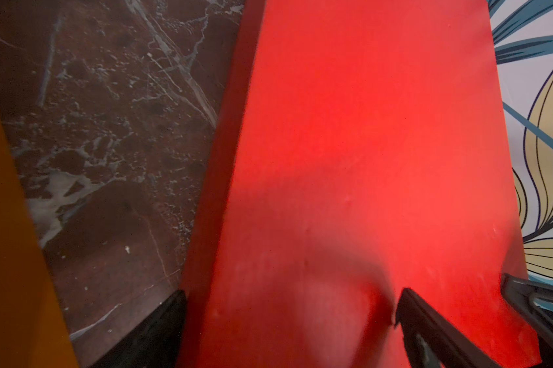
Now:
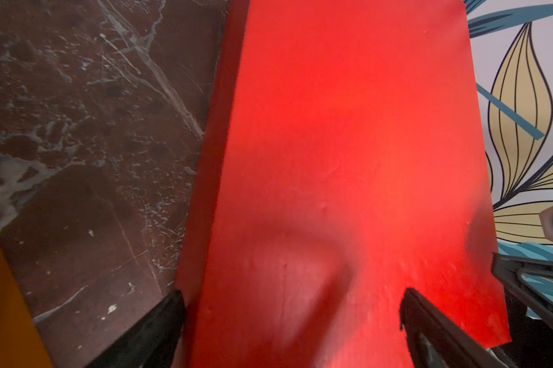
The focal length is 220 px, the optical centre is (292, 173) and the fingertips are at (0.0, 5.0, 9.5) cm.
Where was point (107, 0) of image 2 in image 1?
[155, 21]
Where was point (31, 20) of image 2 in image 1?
[87, 39]
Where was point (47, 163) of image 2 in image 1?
[92, 178]
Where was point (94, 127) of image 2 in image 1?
[136, 143]
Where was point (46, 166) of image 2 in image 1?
[90, 181]
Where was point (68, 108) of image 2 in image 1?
[114, 124]
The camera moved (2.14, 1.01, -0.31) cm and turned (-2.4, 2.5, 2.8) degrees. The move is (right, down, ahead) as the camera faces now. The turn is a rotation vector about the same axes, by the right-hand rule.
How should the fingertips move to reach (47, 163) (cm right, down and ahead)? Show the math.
In image 1: (92, 178)
Lens distortion: small
Corrected for the turn = (92, 178) rotated by (2.4, -2.5, -2.8) degrees = (74, 179)
Parallax in x = 74 - 47 = 27 px
Pixels from centre = 74 - 292 = -218 px
Depth = (focal length · move right - pixels from centre · move ahead) / parallax = (220 · 2.14 - (-218) · (-0.31)) / 27 = (470.8 - 67.58) / 27 = 403.22 / 27 = 14.9 cm
Right of the camera = (x - centre x) · depth / focal length = (47 - 292) · 14.9 / 220 = -16.6 cm
Down from the camera = (y - centre y) · depth / focal length = (163 - 173) · 14.9 / 220 = -0.7 cm
From the fingertips = (right, down, depth) - fingertips = (-16.6, -0.7, 14.9) - (0.0, 5.0, 9.5) = (-16.6, -5.7, 5.4) cm
Is that point where the fingertips would close? no
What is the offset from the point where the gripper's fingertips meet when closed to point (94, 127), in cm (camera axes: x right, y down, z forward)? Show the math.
In image 1: (136, 143)
Lens distortion: small
Corrected for the turn = (136, 143) rotated by (2.4, -2.5, -2.8) degrees = (119, 141)
Parallax in x = 119 - 94 = 25 px
Pixels from centre = 119 - 292 = -173 px
Depth = (focal length · move right - pixels from centre · move ahead) / parallax = (220 · 2.14 - (-173) · (-0.31)) / 25 = (470.8 - 53.63) / 25 = 417.17 / 25 = 16.7 cm
Right of the camera ≈ -15.1 cm
Down from the camera ≈ -3.3 cm
From the fingertips = (right, down, depth) - fingertips = (-15.1, -3.3, 16.7) - (0.0, 5.0, 9.5) = (-15.1, -8.3, 7.2) cm
Is that point where the fingertips would close? no
